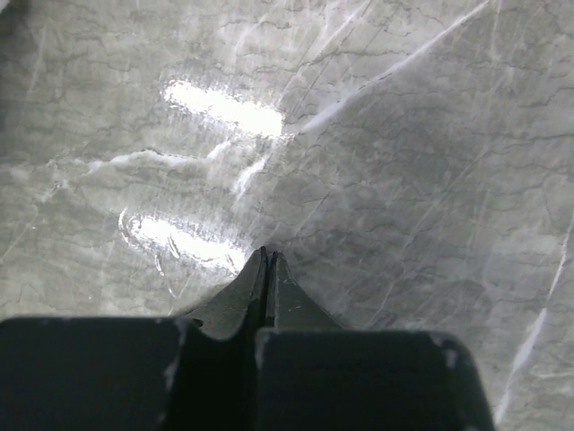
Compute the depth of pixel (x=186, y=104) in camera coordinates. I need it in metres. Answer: around 0.139m
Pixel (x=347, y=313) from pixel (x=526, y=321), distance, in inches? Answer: around 3.1in
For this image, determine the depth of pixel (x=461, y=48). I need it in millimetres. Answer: around 126mm
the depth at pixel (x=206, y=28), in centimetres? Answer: around 13.1cm
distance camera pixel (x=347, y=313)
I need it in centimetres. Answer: around 15.7cm
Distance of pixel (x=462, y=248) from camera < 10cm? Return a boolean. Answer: false
